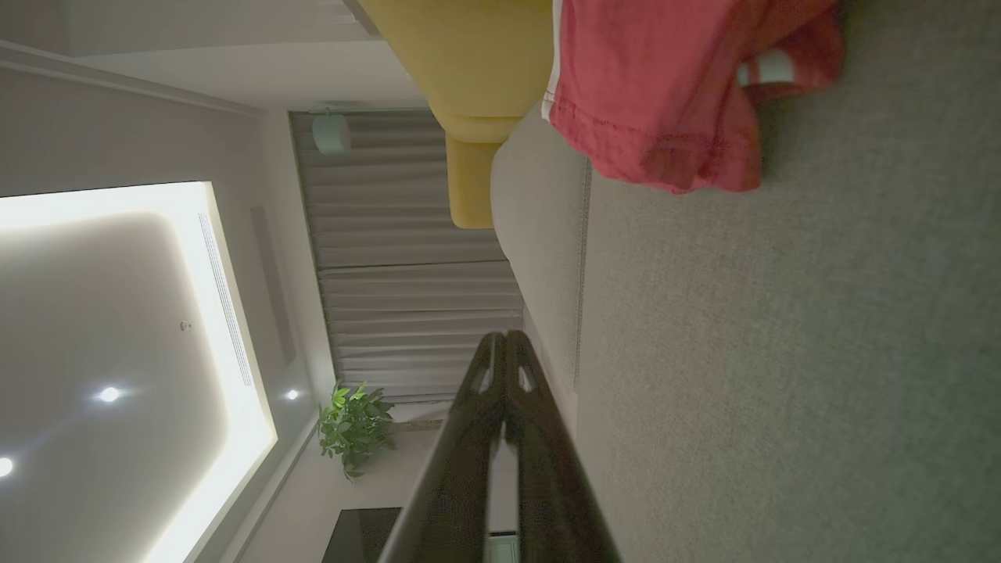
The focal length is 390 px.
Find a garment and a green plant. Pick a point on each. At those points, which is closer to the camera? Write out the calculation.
Garment: pixel (647, 104), depth ~ 14.4 cm
Green plant: pixel (356, 419), depth ~ 355.3 cm
Compare the depths: 14.4 < 355.3
Closer: garment
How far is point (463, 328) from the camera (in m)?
4.11
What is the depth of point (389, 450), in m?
3.64
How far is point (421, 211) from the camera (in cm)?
368.2
